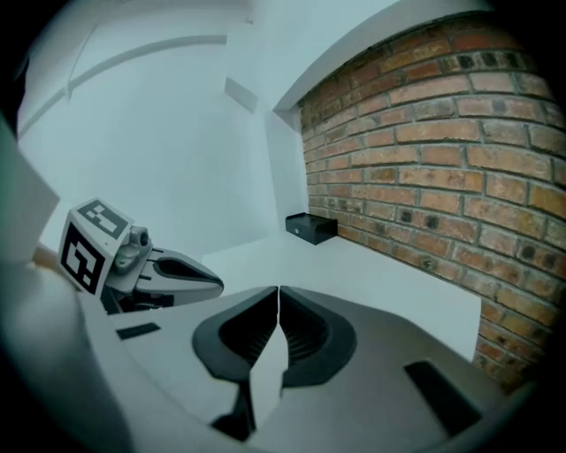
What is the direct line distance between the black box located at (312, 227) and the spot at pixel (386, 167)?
34.4 centimetres.
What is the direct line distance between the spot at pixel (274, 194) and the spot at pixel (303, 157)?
26.5 centimetres.
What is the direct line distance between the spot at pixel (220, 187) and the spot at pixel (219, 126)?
35.0 centimetres.
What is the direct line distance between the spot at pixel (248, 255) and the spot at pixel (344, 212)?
44.1 centimetres.
